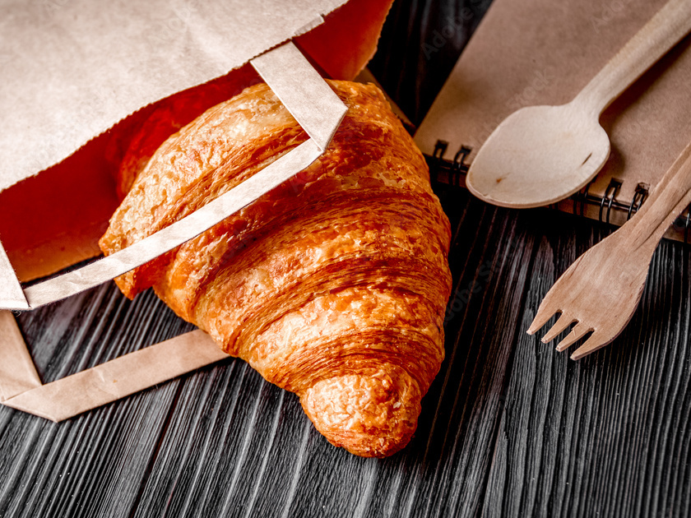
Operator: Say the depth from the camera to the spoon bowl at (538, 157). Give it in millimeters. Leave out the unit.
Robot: 233
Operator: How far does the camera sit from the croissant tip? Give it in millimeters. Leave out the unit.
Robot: 190
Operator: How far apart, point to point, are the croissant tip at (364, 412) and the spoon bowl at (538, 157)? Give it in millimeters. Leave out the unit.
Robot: 100
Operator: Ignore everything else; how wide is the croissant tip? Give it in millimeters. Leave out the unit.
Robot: 29
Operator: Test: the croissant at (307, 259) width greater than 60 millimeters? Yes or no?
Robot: yes
